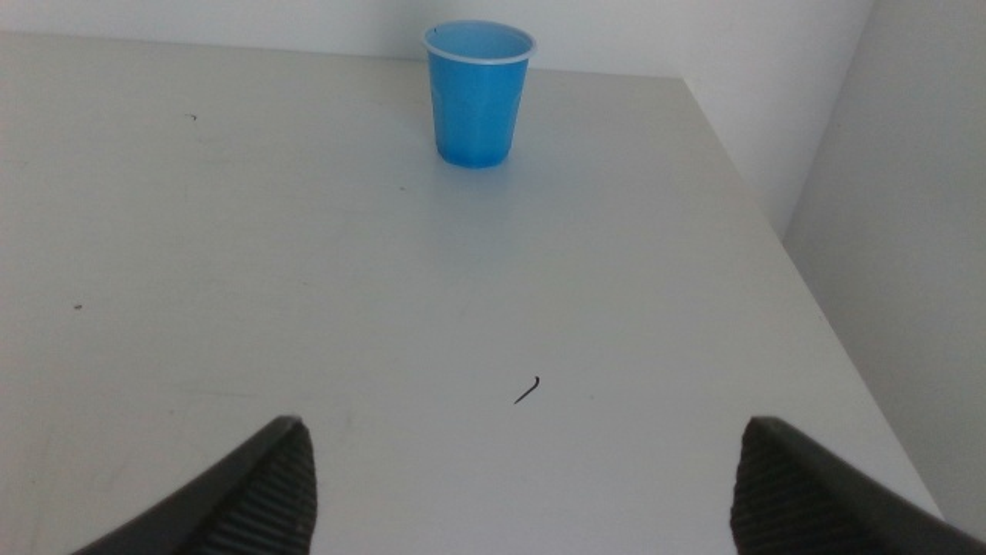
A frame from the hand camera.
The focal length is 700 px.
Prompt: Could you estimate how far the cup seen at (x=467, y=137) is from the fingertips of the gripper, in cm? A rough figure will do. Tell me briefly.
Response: The distance separating the cup seen at (x=467, y=137) from the fingertips is 36 cm.

